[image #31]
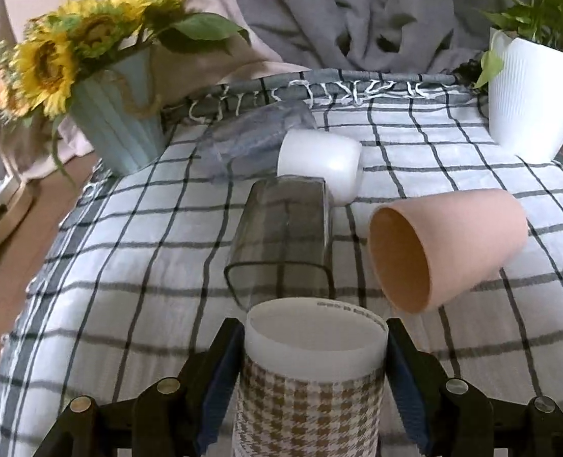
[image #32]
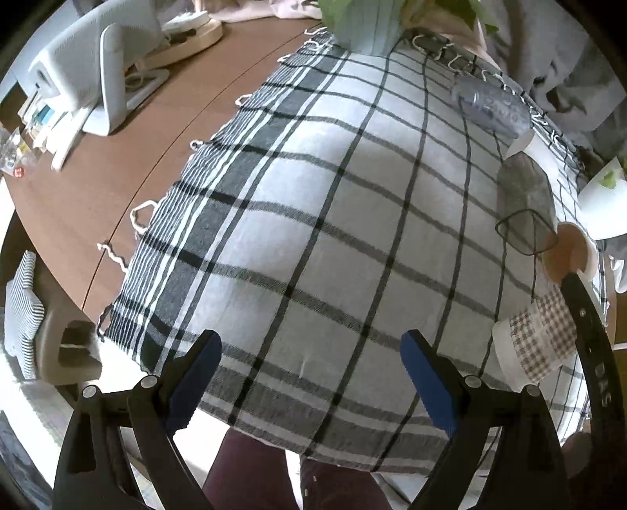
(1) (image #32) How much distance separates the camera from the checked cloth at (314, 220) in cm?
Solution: 17.7 cm
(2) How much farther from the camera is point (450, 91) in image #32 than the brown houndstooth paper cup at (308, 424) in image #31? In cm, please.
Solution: 15.0 cm
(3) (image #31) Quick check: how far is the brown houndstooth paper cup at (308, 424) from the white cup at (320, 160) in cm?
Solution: 20.6 cm
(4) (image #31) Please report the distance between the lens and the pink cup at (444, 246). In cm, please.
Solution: 15.3 cm
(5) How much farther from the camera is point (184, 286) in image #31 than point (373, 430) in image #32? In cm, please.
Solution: 10.5 cm
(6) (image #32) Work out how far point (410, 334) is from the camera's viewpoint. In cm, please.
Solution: 10.0 cm
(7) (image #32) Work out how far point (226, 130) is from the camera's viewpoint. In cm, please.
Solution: 19.6 cm
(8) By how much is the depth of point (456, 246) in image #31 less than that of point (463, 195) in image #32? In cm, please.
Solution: 4.0 cm
